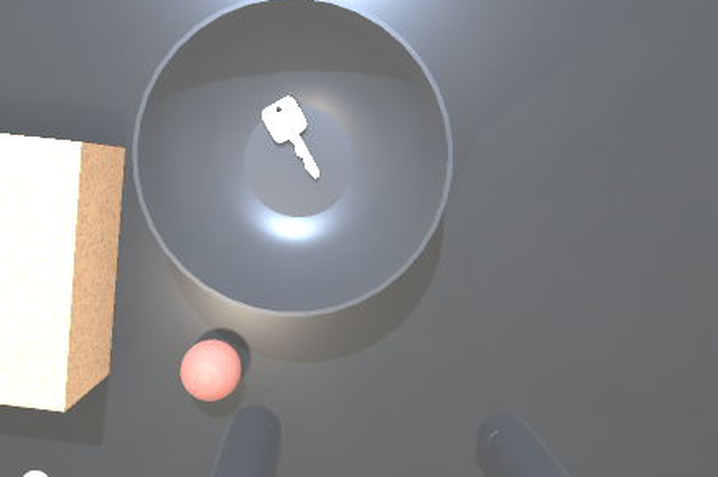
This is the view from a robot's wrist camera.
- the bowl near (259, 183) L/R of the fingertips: left
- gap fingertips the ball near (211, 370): 261 millimeters
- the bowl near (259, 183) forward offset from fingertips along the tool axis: 272 millimeters
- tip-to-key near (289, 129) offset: 34 millimeters to the left, 96 millimeters up, 266 millimeters forward
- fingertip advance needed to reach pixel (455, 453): 270 millimeters
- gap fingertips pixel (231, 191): 285 millimeters
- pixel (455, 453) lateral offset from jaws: 90 millimeters to the right
